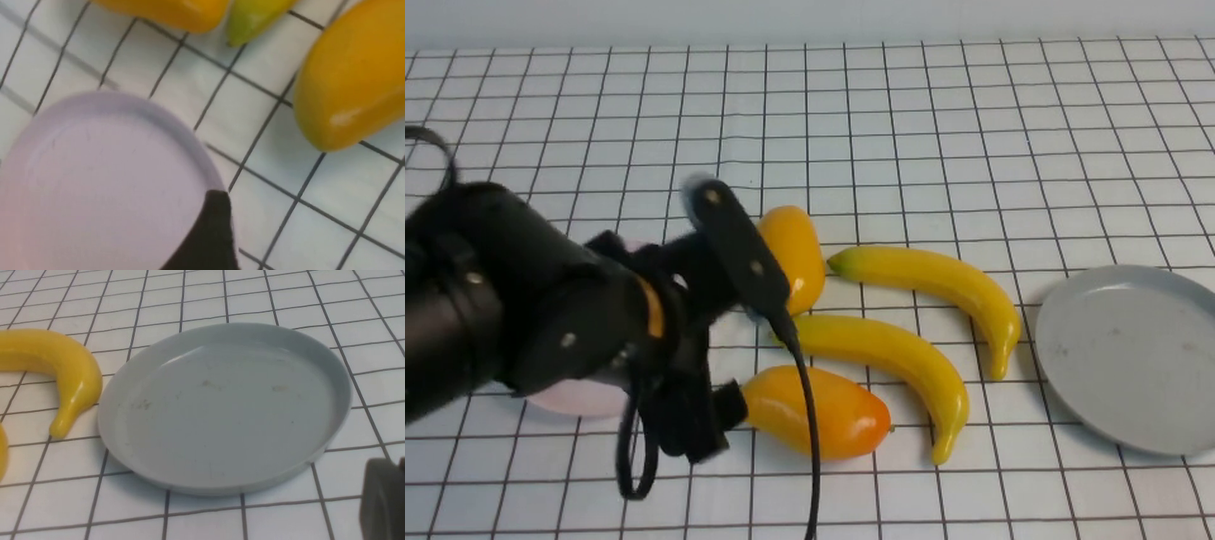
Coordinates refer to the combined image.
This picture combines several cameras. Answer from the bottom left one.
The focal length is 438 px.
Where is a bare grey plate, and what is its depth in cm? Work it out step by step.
Pixel: (225, 409)
Opposite edges: (98, 409), (350, 409)
Apparent span = 350 - 98 = 252 px
Physical span: about 18.4 cm
Depth = focal length * physical span / apparent span = 438 * 18.4 / 252 = 32.0 cm
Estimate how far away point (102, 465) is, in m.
0.314
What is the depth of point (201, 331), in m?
0.400
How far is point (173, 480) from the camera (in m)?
0.295
